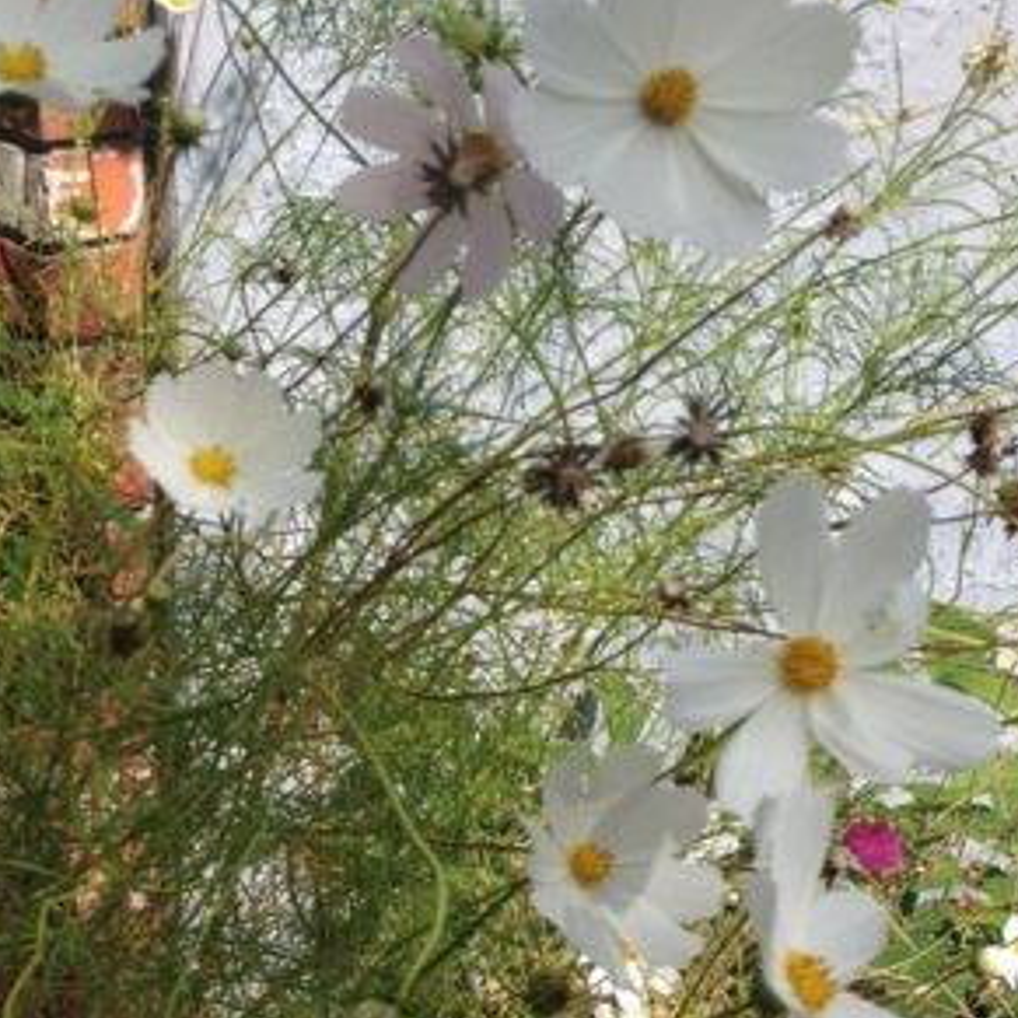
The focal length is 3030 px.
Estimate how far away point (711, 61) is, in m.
0.63
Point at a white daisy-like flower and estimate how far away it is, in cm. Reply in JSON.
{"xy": [823, 981], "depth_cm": 64.3}
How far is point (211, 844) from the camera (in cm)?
82.7
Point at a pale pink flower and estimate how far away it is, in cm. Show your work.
Position in the image: (449, 169)
Opposite edges: (393, 47), (495, 288)
Size in pixels = √((495 − 393)² + (288 − 47)²) = 262 px
True size ≈ 6.0 cm
Distance from the camera = focal length × true size / size in pixels = 3030 × 6.0 / 262 = 69.4 cm
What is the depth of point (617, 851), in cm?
68.0
